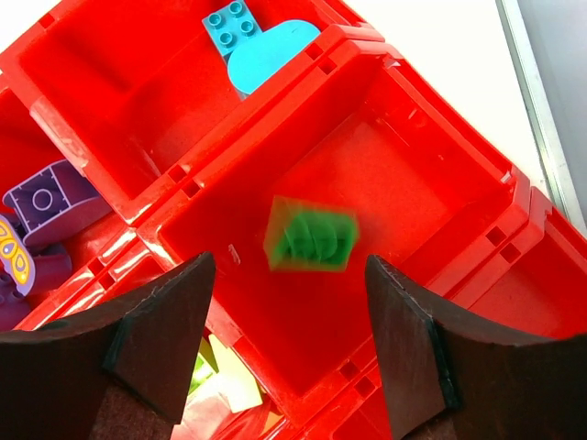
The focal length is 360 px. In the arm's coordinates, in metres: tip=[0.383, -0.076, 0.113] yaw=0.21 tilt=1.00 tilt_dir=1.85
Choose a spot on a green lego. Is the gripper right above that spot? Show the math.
Green lego: pixel (312, 236)
Spot straight below the gripper: (303, 262)
Offset right in the image ~ 0.005 m
Offset up in the image ~ 0.015 m
Image right, in the arm's axes = (cos(yaw), sin(yaw)) = (cos(0.21), sin(0.21)) = (0.978, 0.208)
Image up, in the arm's axes = (-sin(yaw), cos(yaw)) = (-0.208, 0.978)
Move = offset right * image right + offset up * image up = 0.005 * (0.978, 0.208) + 0.015 * (-0.208, 0.978) = (0.002, 0.016) m
New position = tip + move = (0.383, -0.076) + (0.002, 0.016) = (0.385, -0.060) m
Length of the move = sqrt(0.002**2 + 0.016**2) = 0.016 m
Lined up (within 0.02 m)? 0.016 < 0.02, so yes
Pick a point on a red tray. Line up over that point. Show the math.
Red tray: pixel (275, 101)
Spot straight below the gripper: (303, 262)
Offset right in the image ~ -0.008 m
Offset up in the image ~ 0.076 m
Image right, in the arm's axes = (cos(yaw), sin(yaw)) = (cos(0.21), sin(0.21)) = (0.978, 0.208)
Image up, in the arm's axes = (-sin(yaw), cos(yaw)) = (-0.208, 0.978)
Move = offset right * image right + offset up * image up = -0.008 * (0.978, 0.208) + 0.076 * (-0.208, 0.978) = (-0.024, 0.073) m
New position = tip + move = (0.383, -0.076) + (-0.024, 0.073) = (0.359, -0.003) m
Length of the move = sqrt((-0.024)**2 + 0.073**2) = 0.077 m
Already lined up (within 0.02 m)? 0.077 >= 0.02, so no
